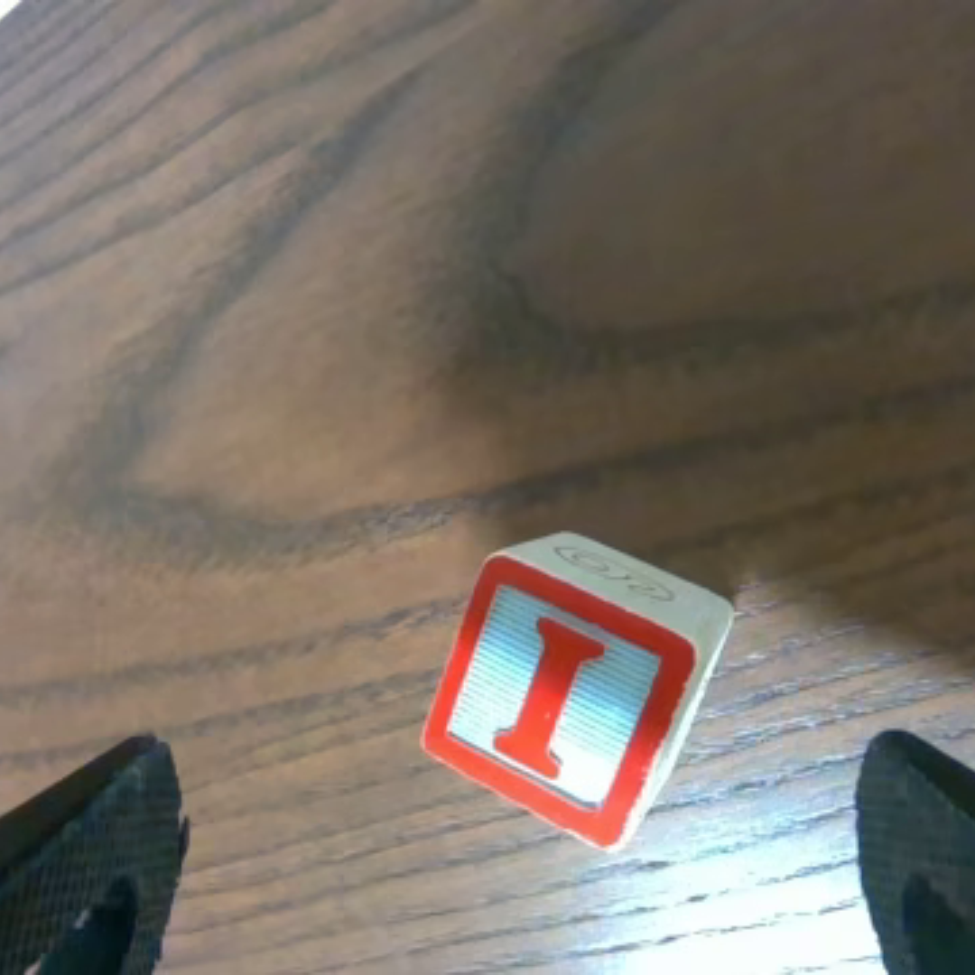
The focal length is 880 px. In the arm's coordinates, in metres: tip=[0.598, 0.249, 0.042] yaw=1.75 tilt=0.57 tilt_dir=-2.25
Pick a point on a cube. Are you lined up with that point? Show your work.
Cube: at (591, 635)
Spot straight below the gripper: (559, 762)
Gap right in the picture ≈ 0.005 m
Gap up in the picture ≈ 0.016 m
Picture right, in the arm's axes = (cos(yaw), sin(yaw)) = (cos(1.75), sin(1.75)) = (-0.178, 0.984)
Picture up, in the arm's axes = (-sin(yaw), cos(yaw)) = (-0.984, -0.178)
Move = gap right * picture right + gap up * picture up = 0.005 * (-0.178, 0.984) + 0.016 * (-0.984, -0.178) = (-0.017, 0.002) m
New position = tip + move = (0.598, 0.249) + (-0.017, 0.002) = (0.581, 0.251) m
Length of the move = sqrt((-0.017)^2 + 0.002^2) = 0.017 m
Lined up (within 0.02 m)? 0.017 < 0.02, so yes
